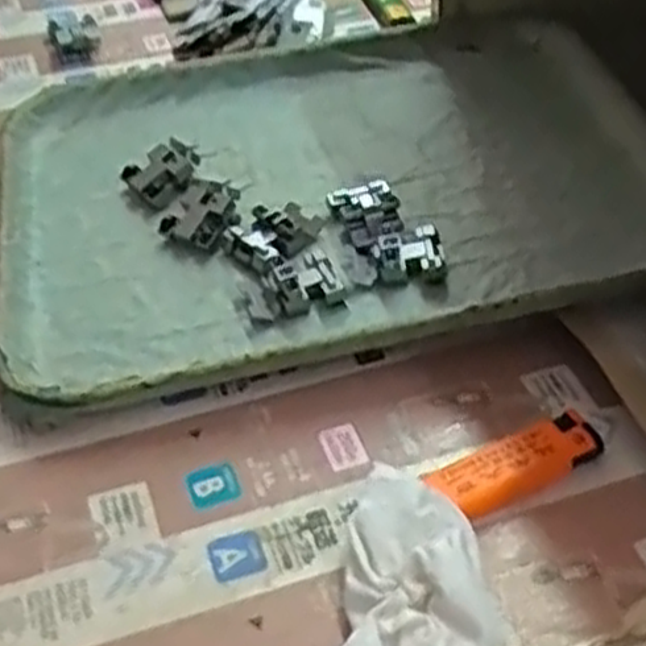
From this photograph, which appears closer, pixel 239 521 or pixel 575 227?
pixel 239 521

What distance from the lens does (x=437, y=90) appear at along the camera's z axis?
1.943 feet

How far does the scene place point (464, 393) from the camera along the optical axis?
43.9cm

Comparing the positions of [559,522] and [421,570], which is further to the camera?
[559,522]

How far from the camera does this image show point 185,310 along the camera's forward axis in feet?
1.56

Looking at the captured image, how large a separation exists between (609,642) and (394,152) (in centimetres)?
29.5

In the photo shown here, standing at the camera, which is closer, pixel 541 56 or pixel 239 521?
pixel 239 521

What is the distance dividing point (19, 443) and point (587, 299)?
9.92 inches

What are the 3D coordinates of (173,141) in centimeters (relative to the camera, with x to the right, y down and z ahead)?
(-8.2, -9.9, 56.1)

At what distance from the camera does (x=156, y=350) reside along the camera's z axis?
45.5 centimetres

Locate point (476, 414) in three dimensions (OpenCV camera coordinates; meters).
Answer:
(0.067, 0.040, 0.434)

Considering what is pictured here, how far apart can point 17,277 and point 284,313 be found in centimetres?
13.9

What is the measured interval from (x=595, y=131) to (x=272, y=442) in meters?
0.26

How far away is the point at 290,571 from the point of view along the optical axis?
0.38m

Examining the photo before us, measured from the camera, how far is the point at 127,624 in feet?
1.20

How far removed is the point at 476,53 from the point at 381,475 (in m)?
0.34

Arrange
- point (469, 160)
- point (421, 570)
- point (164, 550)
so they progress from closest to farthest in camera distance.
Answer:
point (421, 570) < point (164, 550) < point (469, 160)

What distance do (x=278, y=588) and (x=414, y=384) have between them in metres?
0.12

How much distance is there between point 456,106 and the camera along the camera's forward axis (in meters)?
0.58

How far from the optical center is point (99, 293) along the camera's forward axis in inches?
19.33

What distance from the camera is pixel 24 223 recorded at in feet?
1.75

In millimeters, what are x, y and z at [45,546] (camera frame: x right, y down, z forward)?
(-107, 86, 391)

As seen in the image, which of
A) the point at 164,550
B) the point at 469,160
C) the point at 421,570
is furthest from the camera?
the point at 469,160
